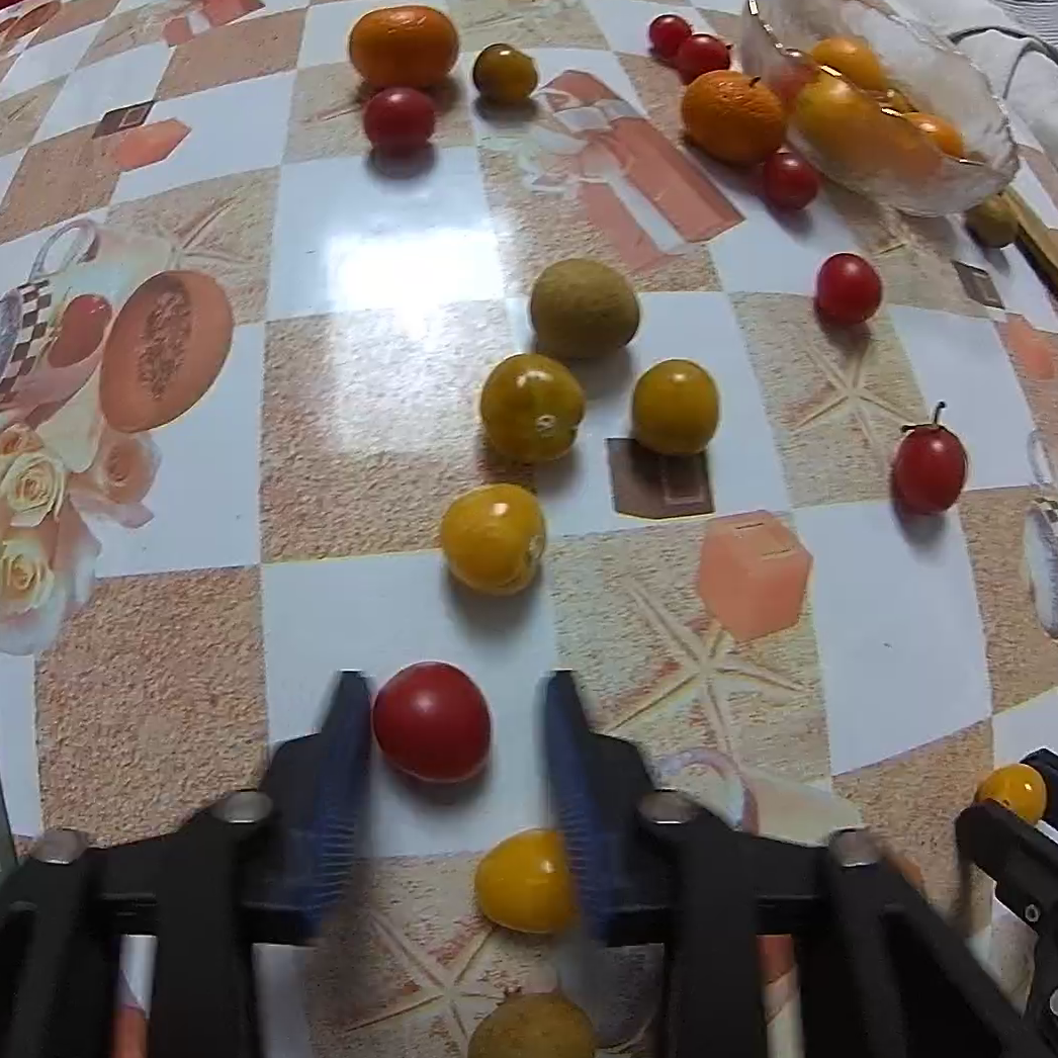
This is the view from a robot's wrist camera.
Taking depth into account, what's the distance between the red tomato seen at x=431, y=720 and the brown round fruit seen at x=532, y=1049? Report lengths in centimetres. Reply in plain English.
A straight line from the red tomato seen at x=431, y=720 to the brown round fruit seen at x=532, y=1049 would be 7.0 centimetres long.
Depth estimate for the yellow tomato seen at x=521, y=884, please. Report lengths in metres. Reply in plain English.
The yellow tomato seen at x=521, y=884 has a depth from the camera of 0.102 metres.
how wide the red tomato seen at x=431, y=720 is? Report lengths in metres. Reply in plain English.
The width of the red tomato seen at x=431, y=720 is 0.022 metres.
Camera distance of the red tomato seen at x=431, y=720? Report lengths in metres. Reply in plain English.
From the lens, the red tomato seen at x=431, y=720 is about 0.110 metres away.
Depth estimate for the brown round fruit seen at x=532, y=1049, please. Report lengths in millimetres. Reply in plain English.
The estimated depth of the brown round fruit seen at x=532, y=1049 from the camera is 87 millimetres.
